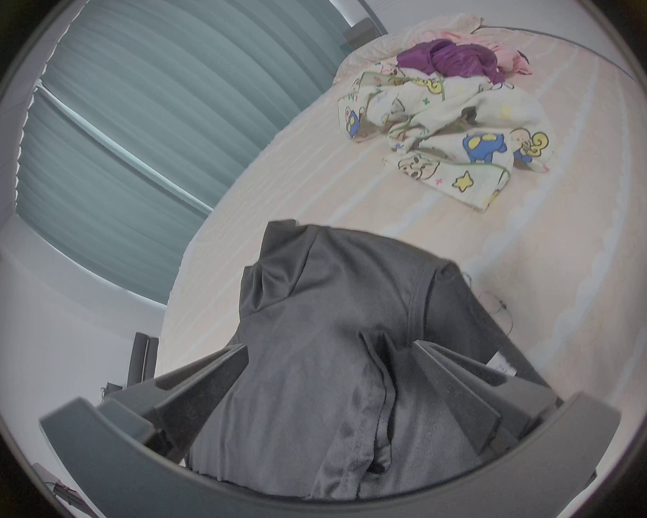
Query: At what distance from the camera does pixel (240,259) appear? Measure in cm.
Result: 36.6
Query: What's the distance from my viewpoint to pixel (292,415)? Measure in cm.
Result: 13.6
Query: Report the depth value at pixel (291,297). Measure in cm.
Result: 20.6
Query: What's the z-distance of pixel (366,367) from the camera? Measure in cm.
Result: 12.2
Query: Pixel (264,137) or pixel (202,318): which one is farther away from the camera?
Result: pixel (264,137)
